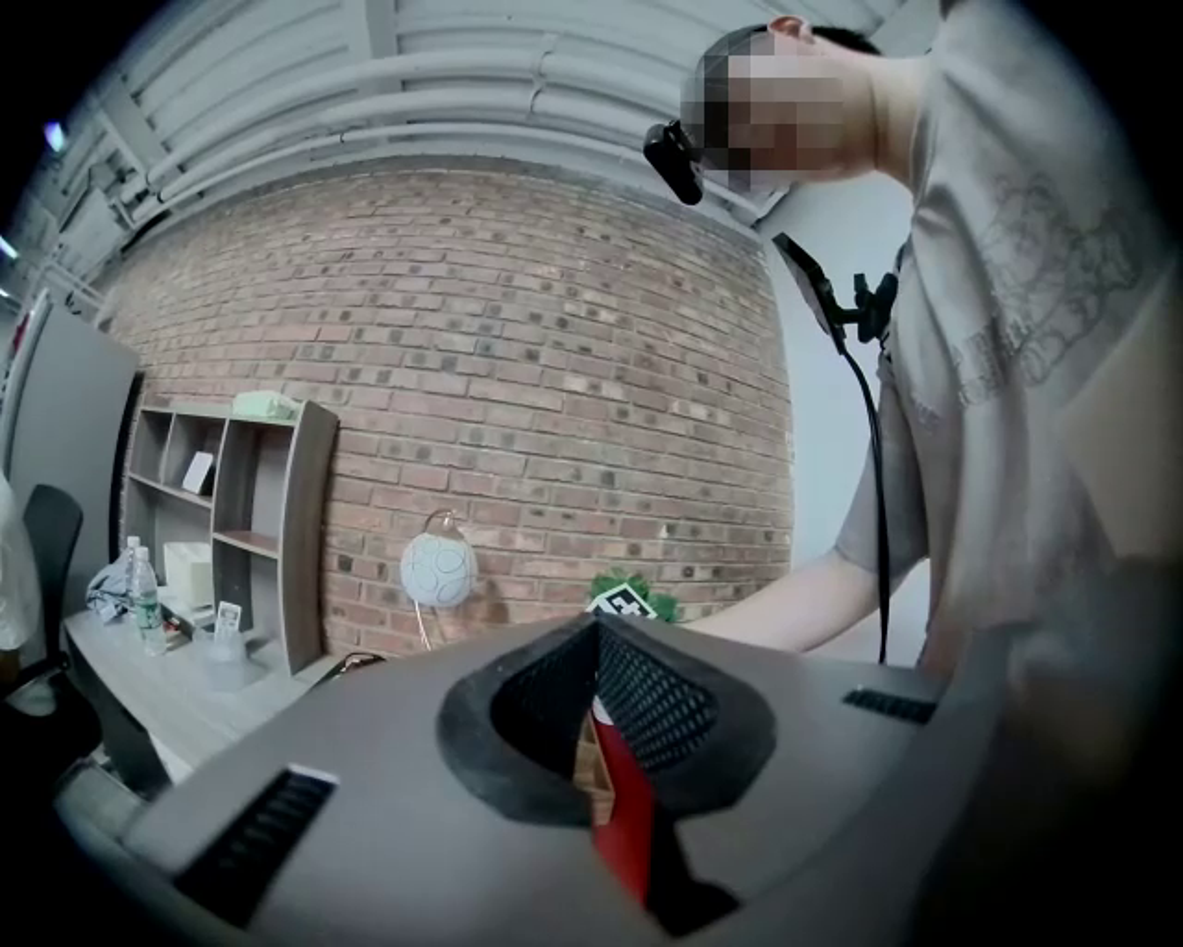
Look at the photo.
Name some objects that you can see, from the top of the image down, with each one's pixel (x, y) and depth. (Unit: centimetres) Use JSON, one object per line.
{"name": "white round lamp", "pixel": [439, 568], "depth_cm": 39.3}
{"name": "green potted plant", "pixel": [666, 607], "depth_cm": 59.4}

